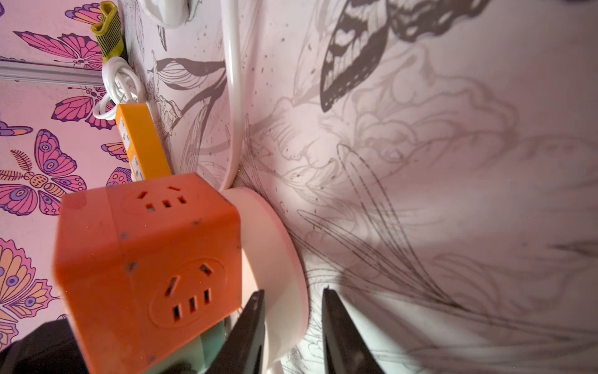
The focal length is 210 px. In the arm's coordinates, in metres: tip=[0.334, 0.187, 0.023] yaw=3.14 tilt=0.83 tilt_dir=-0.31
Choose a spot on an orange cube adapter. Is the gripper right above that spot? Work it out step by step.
Orange cube adapter: at (148, 255)
Where the gripper would land: (321, 283)
Offset right in the image: about -0.025 m
Offset up in the image: about 0.031 m
Image right, in the arm's axes = (cos(yaw), sin(yaw)) = (cos(3.14), sin(3.14)) = (-1.000, 0.002)
Image up, in the arm's axes = (-sin(yaw), cos(yaw)) = (-0.002, -1.000)
Move = offset right * image right + offset up * image up = -0.025 * (-1.000, 0.002) + 0.031 * (-0.002, -1.000) = (0.025, -0.031) m
Goal = tip + move = (0.334, 0.187) + (0.025, -0.031) = (0.359, 0.156) m
Distance to move = sqrt(0.025^2 + (-0.031)^2) = 0.040 m
Lined up (within 0.02 m)? 0.040 >= 0.02, so no
